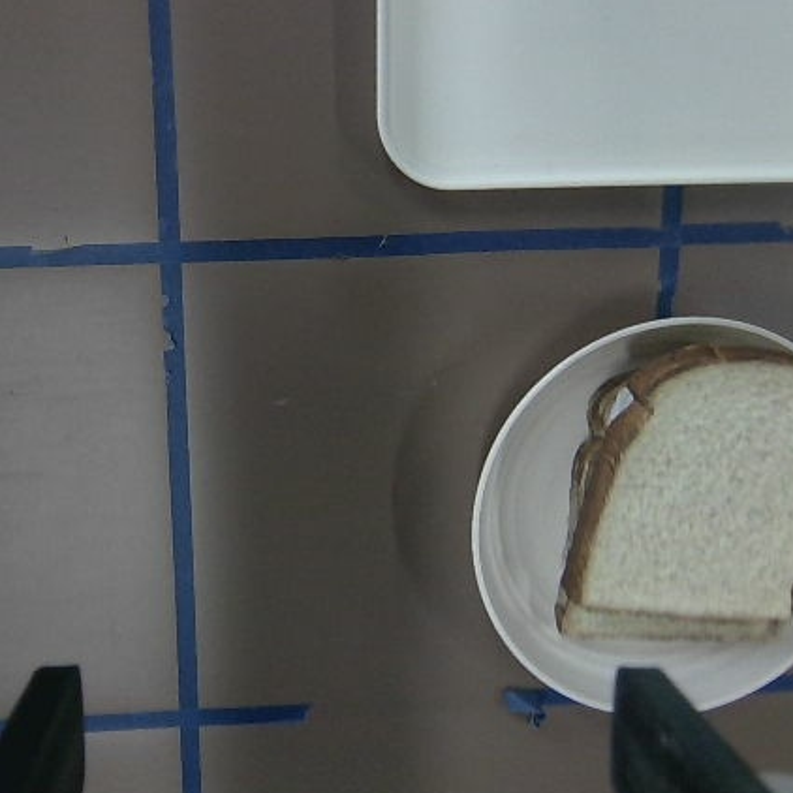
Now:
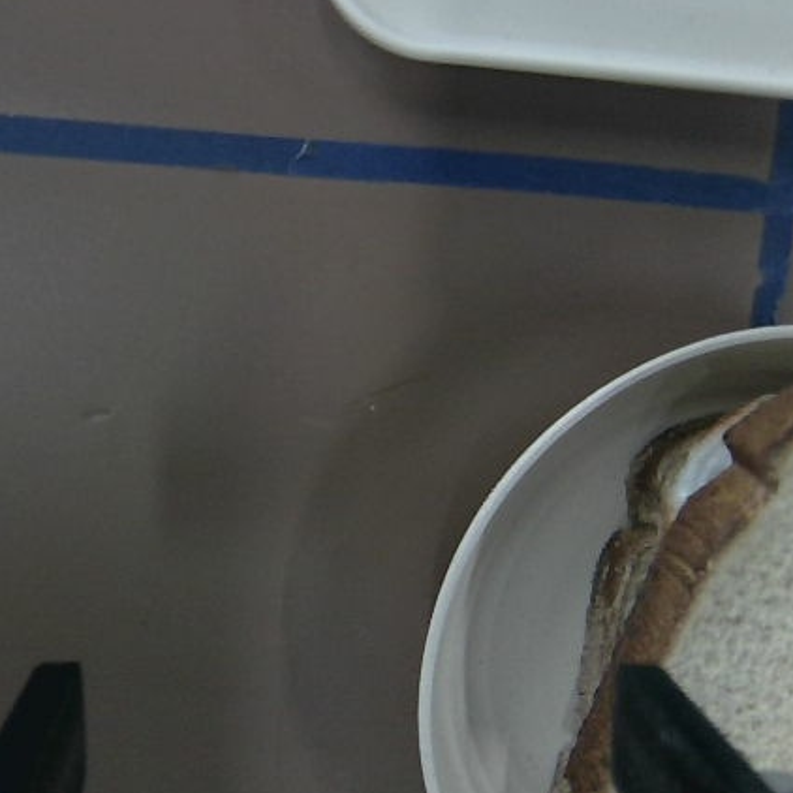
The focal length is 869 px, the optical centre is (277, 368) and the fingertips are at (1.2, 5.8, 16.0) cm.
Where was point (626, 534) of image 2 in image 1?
[587, 444]
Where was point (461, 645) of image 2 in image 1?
[495, 516]
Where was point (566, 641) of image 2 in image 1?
[558, 509]
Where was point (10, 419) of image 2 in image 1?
[234, 406]
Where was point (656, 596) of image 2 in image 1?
[598, 476]
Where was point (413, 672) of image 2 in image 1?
[469, 535]
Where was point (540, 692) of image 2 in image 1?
[546, 540]
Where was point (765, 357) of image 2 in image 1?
[661, 336]
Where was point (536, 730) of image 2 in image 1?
[546, 562]
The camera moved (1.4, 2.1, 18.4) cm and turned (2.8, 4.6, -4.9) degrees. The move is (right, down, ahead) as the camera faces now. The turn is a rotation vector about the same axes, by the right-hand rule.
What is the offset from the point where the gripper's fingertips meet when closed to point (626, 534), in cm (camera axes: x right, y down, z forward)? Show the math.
In image 1: (587, 444)
Lens distortion: small
Without the rotation = (587, 444) rotated by (-2.8, -4.6, 4.9) degrees = (503, 507)
Shift in x = 503 − 626 = -123 px
Pixels from centre = 503 − 277 = 226 px
Depth = (focal length × move right − pixels from centre × move ahead) ÷ shift = (869 × 1.4 − 226 × 18.4) ÷ (-123) = (1216.6 − 4158.4) ÷ (-123) = -2941.8 ÷ (-123) = 23.9 cm
Right of the camera = (x − centre x) × depth ÷ focal length = (626 − 277) × 23.9 ÷ 869 = 9.6 cm
Down from the camera = (y − centre y) × depth ÷ focal length = (534 − 368) × 23.9 ÷ 869 = 4.6 cm
From the fingertips = (right, down, depth) − fingertips = (9.6, 4.6, 23.9) − (1.2, 5.8, 16.0) = (8.4, -1.2, 7.9) cm
If I closed now, would that point be between the fingertips? no
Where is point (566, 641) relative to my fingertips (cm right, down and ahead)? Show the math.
In image 1: (558, 509)
Lens distortion: small
Without the rotation = (558, 509) rotated by (-2.8, -4.6, 4.9) degrees = (471, 570)
Shift in x = 471 − 566 = -95 px
Pixels from centre = 471 − 277 = 194 px
Depth = (focal length × move right − pixels from centre × move ahead) ÷ shift = (869 × 1.4 − 194 × 18.4) ÷ (-95) = (1216.6 − 3569.6) ÷ (-95) = -2353 ÷ (-95) = 24.8 cm
Right of the camera = (x − centre x) × depth ÷ focal length = (566 − 277) × 24.8 ÷ 869 = 8.2 cm
Down from the camera = (y − centre y) × depth ÷ focal length = (641 − 368) × 24.8 ÷ 869 = 7.8 cm
From the fingertips = (right, down, depth) − fingertips = (8.2, 7.8, 24.8) − (1.2, 5.8, 16.0) = (7.0, 2.0, 8.8) cm
If I closed now, would that point be between the fingertips? no
